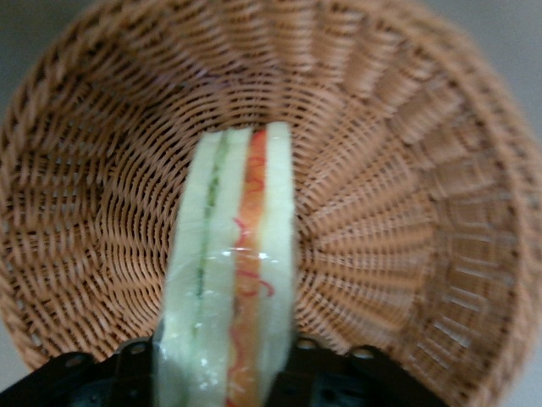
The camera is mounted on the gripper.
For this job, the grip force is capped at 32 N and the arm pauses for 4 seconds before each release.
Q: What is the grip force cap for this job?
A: 32 N
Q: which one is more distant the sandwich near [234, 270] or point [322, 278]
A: Point [322, 278].
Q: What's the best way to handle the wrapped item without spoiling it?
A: Hold it gently with light, even pressure, since it looks soft and could easily be squashed.
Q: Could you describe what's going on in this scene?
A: A dark gripper is holding what looks like a sandwich in clear wrapping, with pale layers, an orange-red filling and a bit of green. Below it is a round, brown woven basket that looks otherwise empty, resting on a plain grey surface.
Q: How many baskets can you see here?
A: There is one basket.
